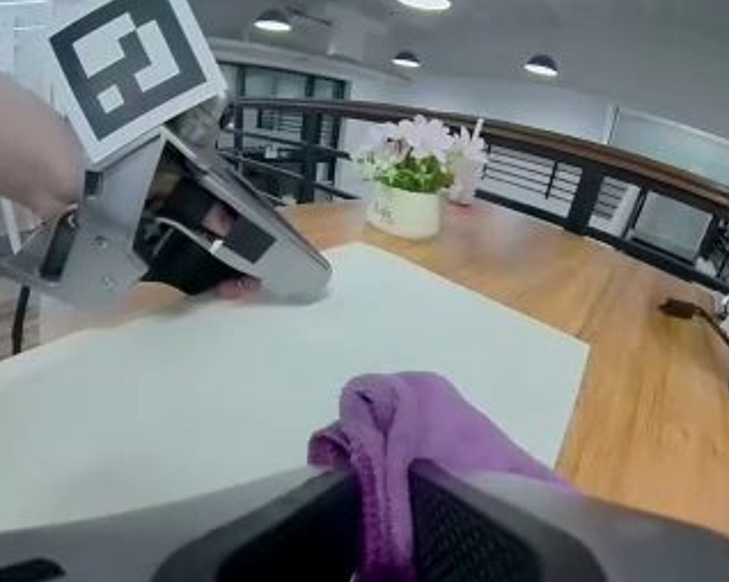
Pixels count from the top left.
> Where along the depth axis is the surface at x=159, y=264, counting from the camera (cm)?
around 21.1 cm
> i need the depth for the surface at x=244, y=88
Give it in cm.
around 514.5 cm
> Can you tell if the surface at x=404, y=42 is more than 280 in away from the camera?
nope
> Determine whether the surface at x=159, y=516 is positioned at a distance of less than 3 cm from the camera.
nope
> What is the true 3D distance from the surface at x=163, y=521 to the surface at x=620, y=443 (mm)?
around 303 mm
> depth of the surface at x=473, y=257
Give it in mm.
around 536 mm
